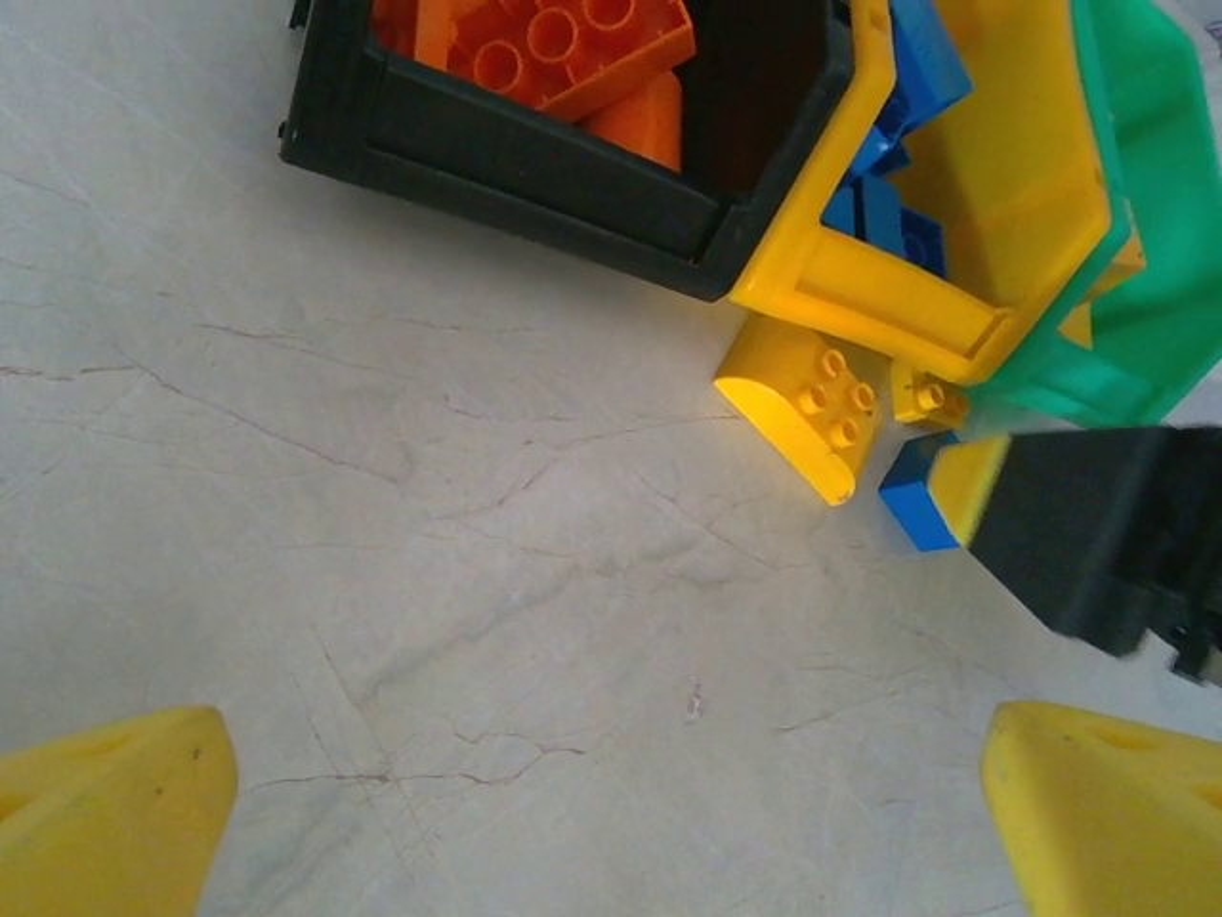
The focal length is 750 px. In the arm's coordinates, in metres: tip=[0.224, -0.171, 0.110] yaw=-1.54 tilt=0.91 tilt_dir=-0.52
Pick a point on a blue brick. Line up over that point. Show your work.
Blue brick: pixel (921, 499)
Going straight down, the gripper lands at: (371, 718)
Offset right in the image ≈ 0.184 m
Offset up in the image ≈ 0.069 m
Image right, in the arm's axes = (cos(yaw), sin(yaw)) = (cos(-1.54), sin(-1.54)) = (0.031, -1.000)
Image up, in the arm's axes = (-sin(yaw), cos(yaw)) = (1.000, 0.031)
Move = offset right × image right + offset up × image up = 0.184 × (0.031, -1.000) + 0.069 × (1.000, 0.031) = (0.075, -0.182) m
Goal = tip + move = (0.224, -0.171) + (0.075, -0.182) = (0.299, -0.353) m
Length of the move = √(0.075² + (-0.182)²) = 0.197 m
Lined up before moving (within 0.02 m)? 0.197 ≥ 0.02, so no
